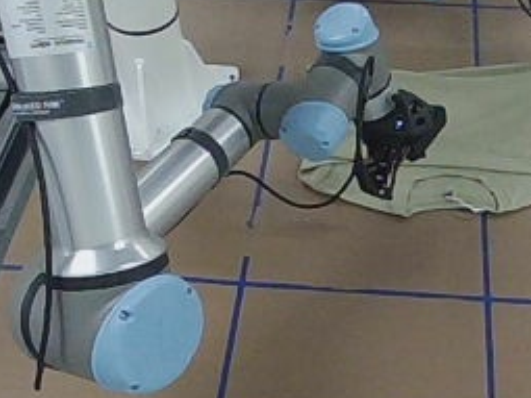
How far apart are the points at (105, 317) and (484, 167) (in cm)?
89.2
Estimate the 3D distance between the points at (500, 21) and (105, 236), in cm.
125.0
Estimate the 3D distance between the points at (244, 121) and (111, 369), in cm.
42.7
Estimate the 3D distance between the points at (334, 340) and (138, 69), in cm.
58.7
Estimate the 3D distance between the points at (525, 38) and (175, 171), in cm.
101.0
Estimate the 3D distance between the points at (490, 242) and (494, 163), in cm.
18.0
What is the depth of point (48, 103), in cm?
63.8
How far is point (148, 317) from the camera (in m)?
0.694
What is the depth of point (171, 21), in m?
1.284
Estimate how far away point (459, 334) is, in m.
1.197
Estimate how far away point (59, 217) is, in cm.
68.1
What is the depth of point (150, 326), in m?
0.699
